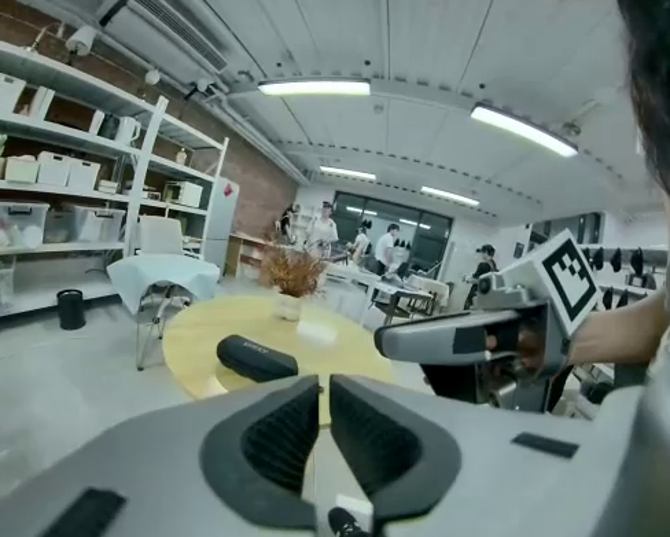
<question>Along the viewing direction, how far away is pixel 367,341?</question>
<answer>approximately 0.62 meters</answer>
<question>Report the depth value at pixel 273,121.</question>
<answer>approximately 3.17 meters</answer>
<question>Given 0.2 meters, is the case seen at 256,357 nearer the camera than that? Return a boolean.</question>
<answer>false</answer>
